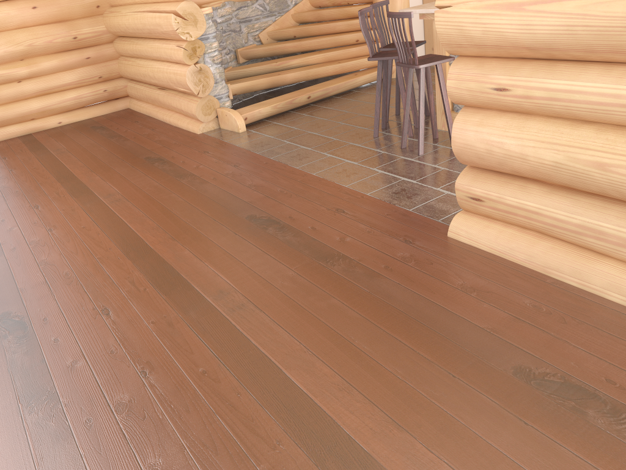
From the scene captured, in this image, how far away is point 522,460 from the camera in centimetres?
210

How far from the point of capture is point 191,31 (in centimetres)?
675

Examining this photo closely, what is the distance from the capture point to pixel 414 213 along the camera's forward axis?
4171 mm

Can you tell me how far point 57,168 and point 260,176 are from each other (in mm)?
2988

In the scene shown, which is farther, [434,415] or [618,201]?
[618,201]

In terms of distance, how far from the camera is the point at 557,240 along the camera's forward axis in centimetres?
320

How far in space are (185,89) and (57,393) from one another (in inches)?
200

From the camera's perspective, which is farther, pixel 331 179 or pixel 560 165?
pixel 331 179

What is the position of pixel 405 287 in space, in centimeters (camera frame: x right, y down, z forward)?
(56, 32, 328)

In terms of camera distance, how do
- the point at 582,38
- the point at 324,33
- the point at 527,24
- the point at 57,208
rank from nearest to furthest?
the point at 582,38
the point at 527,24
the point at 57,208
the point at 324,33

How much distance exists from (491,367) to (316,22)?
7.98 meters

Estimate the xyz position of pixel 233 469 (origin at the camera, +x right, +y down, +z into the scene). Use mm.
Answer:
(-330, 976, 2262)

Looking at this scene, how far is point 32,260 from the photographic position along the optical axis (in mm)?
4418

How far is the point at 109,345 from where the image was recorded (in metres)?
3.19

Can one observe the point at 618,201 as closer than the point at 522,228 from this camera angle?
Yes

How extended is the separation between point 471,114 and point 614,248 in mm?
1153

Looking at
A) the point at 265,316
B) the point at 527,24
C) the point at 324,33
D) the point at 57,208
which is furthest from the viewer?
the point at 324,33

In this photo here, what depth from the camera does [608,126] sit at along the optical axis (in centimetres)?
274

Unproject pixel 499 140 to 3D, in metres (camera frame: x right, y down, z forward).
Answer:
(1.10, -0.56, 3.20)

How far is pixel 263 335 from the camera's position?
3063mm

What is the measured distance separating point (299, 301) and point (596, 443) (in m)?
1.74

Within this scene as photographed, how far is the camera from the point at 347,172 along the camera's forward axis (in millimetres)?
5167

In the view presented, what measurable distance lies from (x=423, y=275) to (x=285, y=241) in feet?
3.75
